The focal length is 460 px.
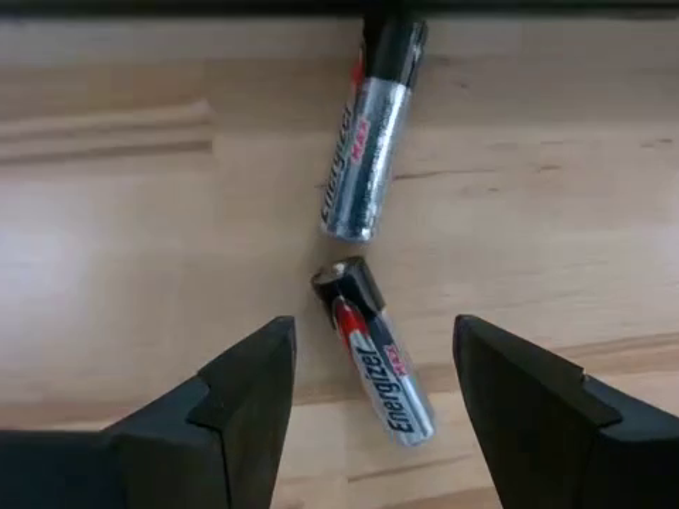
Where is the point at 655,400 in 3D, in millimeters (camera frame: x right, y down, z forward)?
(97, 45, 138)

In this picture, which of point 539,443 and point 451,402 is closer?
point 539,443

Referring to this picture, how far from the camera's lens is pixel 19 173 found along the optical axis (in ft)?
0.34

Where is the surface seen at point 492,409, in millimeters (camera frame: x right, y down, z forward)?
(29, 29, 86)

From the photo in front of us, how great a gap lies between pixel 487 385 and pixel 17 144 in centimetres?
11.3

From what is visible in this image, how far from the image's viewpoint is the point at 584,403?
6.5 cm

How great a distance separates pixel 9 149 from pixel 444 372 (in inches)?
4.74

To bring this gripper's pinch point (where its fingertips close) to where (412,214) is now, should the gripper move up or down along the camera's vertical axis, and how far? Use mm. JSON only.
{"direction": "up", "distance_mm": 30}

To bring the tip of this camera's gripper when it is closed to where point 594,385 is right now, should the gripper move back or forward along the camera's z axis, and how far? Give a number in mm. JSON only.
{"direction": "back", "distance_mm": 39}

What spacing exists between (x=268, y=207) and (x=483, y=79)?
60mm

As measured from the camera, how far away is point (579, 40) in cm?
11.1

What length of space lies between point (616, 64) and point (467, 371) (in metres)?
0.09

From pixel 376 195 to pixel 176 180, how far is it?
47mm

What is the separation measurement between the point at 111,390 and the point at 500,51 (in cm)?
12.9

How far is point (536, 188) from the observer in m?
0.12

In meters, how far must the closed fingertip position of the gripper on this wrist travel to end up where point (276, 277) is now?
0.03

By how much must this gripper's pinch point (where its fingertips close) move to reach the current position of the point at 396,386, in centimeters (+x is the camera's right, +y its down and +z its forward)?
(0.4, 1.3, 0.4)

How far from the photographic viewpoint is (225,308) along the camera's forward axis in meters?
0.12

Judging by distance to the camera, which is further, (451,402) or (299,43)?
(451,402)

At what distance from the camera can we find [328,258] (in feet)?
0.38

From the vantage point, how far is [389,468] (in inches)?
5.20

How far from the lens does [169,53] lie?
0.10 metres

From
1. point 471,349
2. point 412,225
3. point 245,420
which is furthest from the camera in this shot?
point 412,225

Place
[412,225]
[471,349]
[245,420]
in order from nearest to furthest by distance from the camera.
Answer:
[245,420]
[471,349]
[412,225]

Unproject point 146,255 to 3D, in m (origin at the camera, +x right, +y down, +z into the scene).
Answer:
(-0.047, 0.000, 0.110)

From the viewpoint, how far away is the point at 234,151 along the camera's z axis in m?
0.11
